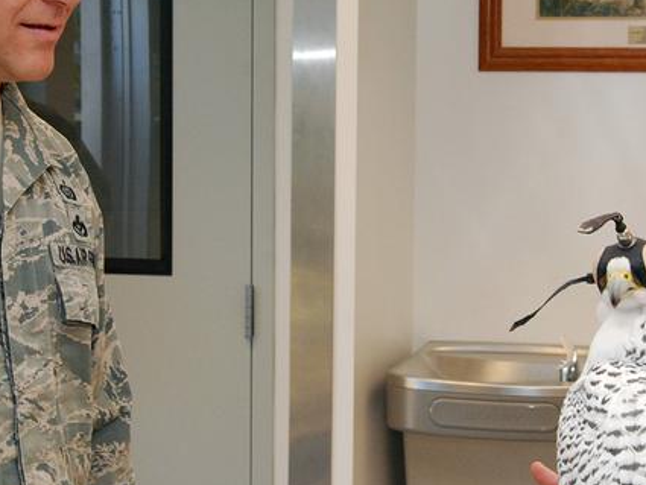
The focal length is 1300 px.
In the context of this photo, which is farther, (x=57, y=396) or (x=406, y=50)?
(x=406, y=50)

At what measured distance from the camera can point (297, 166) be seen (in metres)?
2.39

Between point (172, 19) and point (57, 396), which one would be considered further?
point (172, 19)

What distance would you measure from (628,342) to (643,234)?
1.70 metres

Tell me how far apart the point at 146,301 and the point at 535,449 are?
3.32 ft

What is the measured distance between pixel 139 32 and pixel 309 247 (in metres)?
0.89

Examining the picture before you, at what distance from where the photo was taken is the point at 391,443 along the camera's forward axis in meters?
2.74

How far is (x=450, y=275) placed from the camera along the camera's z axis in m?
2.94

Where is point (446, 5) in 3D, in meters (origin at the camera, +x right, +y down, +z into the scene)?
(0.27, -0.53, 2.90)

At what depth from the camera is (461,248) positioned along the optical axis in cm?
293

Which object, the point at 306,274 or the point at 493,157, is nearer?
the point at 306,274

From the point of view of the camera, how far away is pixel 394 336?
9.09 ft

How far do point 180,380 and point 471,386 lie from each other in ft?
2.78

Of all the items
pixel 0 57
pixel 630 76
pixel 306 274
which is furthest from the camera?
pixel 630 76

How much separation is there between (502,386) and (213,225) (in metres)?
0.88

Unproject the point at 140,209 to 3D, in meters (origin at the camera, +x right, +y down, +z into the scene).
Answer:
(-0.43, -0.08, 3.03)

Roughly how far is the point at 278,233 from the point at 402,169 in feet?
1.13

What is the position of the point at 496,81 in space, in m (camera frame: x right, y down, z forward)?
(0.39, -0.36, 2.89)

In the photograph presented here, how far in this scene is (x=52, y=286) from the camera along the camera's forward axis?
4.71 ft

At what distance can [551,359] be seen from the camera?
2.71 metres

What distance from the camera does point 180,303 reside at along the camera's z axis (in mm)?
3020

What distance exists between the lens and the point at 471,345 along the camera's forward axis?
9.26ft

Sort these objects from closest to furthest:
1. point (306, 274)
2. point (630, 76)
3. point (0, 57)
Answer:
1. point (0, 57)
2. point (306, 274)
3. point (630, 76)
